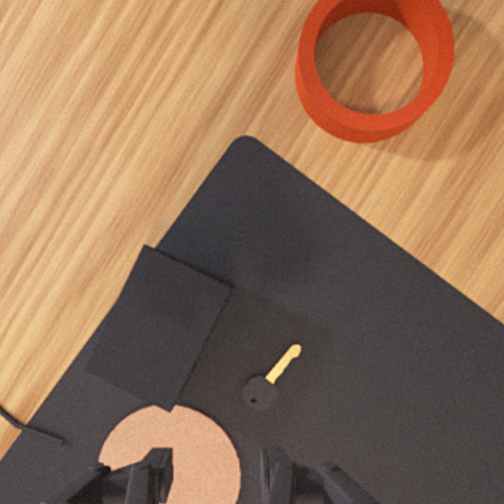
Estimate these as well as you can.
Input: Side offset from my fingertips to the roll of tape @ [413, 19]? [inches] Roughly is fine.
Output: 5 inches to the right
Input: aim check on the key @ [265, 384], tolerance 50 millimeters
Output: yes
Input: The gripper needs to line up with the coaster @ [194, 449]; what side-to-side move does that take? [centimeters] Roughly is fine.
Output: 2 centimeters to the left
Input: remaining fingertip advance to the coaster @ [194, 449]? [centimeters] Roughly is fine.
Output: about 13 centimeters
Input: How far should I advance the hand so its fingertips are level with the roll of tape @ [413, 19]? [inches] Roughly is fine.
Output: about 5 inches
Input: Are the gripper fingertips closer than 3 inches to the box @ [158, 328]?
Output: no
